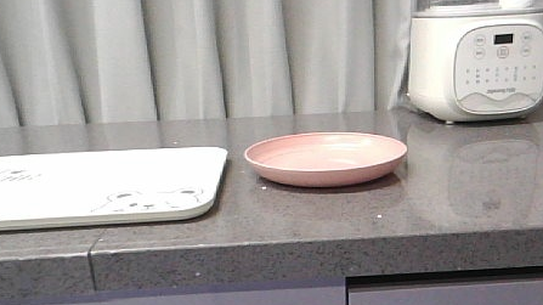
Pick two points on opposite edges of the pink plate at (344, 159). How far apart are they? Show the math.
Actual span ≈ 19.1 cm
Opposite edges: (247, 159), (401, 159)
Apparent span = 401 − 247 = 154 px
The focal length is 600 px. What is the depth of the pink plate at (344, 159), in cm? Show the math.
Depth = focal length × actual span ÷ apparent span = 600 × 19.1 ÷ 154 = 74.4 cm
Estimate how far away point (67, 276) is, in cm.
54.0
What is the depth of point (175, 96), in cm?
114.4
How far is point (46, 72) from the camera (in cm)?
110.7
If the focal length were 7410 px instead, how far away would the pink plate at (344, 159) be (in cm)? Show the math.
Depth = focal length × actual span ÷ apparent span = 7410 × 19.1 ÷ 154 = 919.0 cm
